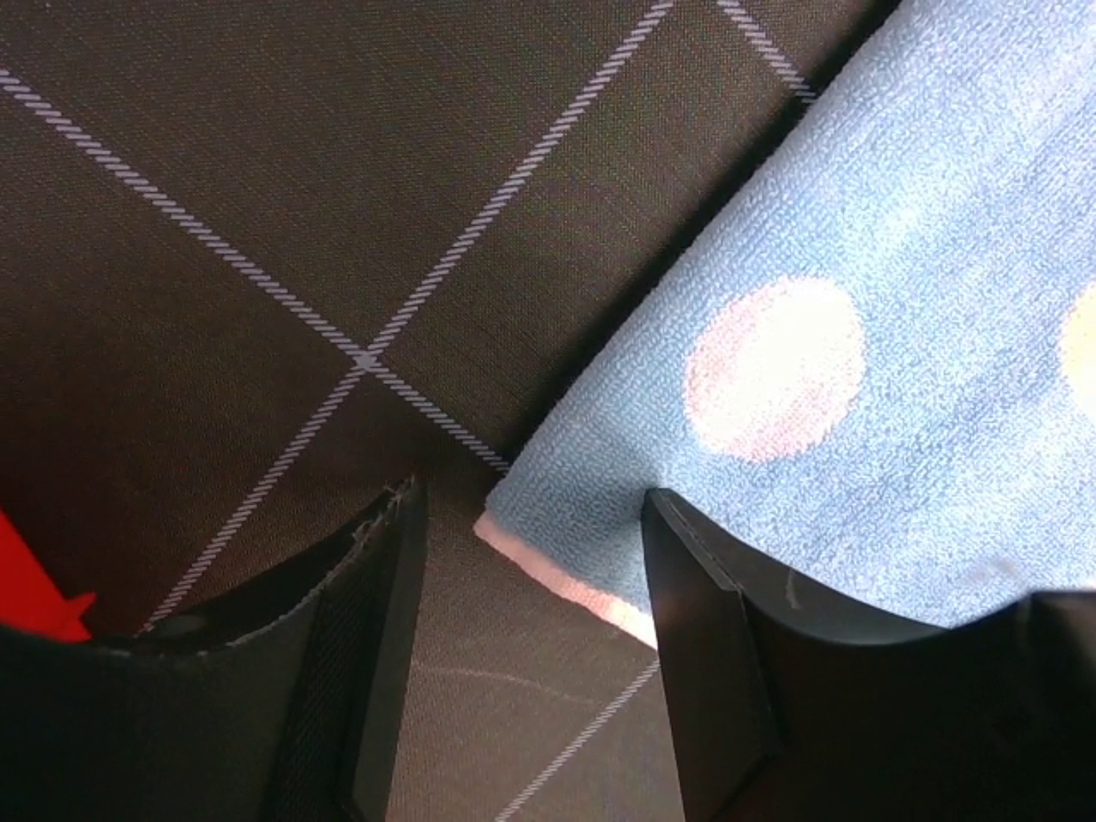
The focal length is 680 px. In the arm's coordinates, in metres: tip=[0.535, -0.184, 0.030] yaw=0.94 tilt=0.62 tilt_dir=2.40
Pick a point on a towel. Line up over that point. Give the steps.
Towel: pixel (891, 309)
Going straight down, the gripper lands at: (533, 491)
Gap right in the image ~ 0.080 m
Gap up in the image ~ 0.041 m
Image right, in the arm's axes = (cos(yaw), sin(yaw)) = (cos(0.94), sin(0.94)) = (0.590, 0.808)
Image up, in the arm's axes = (-sin(yaw), cos(yaw)) = (-0.808, 0.590)
Move = gap right * image right + gap up * image up = 0.080 * (0.590, 0.808) + 0.041 * (-0.808, 0.590) = (0.014, 0.089) m
New position = tip + move = (0.535, -0.184) + (0.014, 0.089) = (0.549, -0.095) m
Length of the move = sqrt(0.014**2 + 0.089**2) = 0.090 m
Lined up before moving (within 0.02 m)? 0.090 >= 0.02, so no
